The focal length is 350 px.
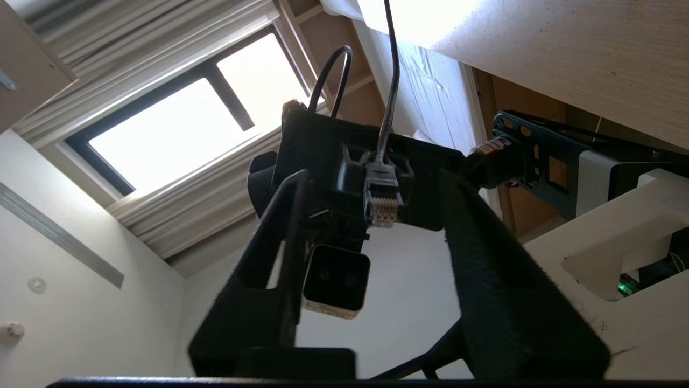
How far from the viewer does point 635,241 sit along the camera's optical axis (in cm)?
37.9

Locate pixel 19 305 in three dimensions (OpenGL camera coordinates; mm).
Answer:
(-1626, -549, -1708)

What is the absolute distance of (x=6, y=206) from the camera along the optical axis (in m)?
1.91

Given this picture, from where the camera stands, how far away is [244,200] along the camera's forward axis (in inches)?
113.75

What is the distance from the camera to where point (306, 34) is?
2329mm

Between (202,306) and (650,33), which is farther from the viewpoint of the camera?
(202,306)

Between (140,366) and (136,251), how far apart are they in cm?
88.4

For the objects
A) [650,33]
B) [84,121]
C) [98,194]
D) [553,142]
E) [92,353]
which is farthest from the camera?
[98,194]

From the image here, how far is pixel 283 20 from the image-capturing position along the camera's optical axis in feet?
7.41

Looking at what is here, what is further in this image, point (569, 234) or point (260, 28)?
point (260, 28)

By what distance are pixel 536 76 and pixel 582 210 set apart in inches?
8.81

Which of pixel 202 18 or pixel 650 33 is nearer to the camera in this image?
pixel 650 33

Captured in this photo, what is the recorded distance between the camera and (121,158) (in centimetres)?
263.7

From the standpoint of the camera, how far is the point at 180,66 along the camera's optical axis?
2220mm

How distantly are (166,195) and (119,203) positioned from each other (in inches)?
14.95

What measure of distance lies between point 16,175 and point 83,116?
1.669ft

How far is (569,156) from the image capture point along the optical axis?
0.55 m

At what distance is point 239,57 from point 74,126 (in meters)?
1.18

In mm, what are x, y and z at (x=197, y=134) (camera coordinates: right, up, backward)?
(-1161, 461, -2682)

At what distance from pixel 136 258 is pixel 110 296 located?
1.492 feet

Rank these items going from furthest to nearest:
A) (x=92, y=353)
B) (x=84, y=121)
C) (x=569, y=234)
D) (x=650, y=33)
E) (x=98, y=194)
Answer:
(x=98, y=194), (x=84, y=121), (x=92, y=353), (x=569, y=234), (x=650, y=33)

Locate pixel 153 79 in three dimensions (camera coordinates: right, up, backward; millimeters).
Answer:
(-1250, 740, -2221)

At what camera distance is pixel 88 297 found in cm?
208.7
